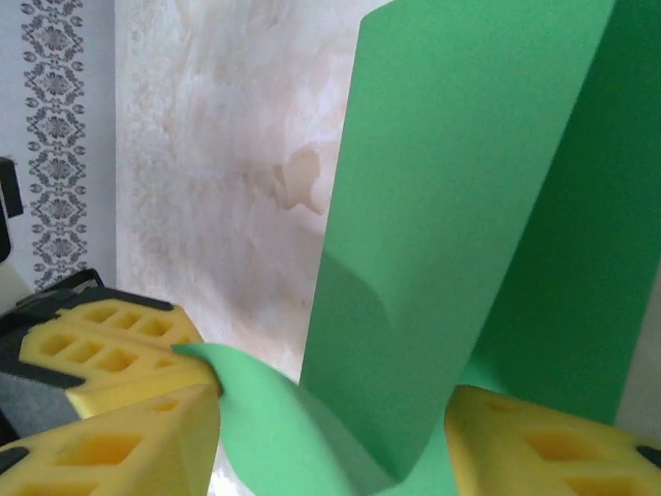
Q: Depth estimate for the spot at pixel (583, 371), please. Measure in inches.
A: 3in
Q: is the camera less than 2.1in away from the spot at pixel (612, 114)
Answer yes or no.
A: no
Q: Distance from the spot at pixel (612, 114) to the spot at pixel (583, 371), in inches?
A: 2in
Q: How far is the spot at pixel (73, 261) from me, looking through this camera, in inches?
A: 25in
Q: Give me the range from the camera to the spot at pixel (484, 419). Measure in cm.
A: 7cm
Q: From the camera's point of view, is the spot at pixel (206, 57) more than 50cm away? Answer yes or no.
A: no
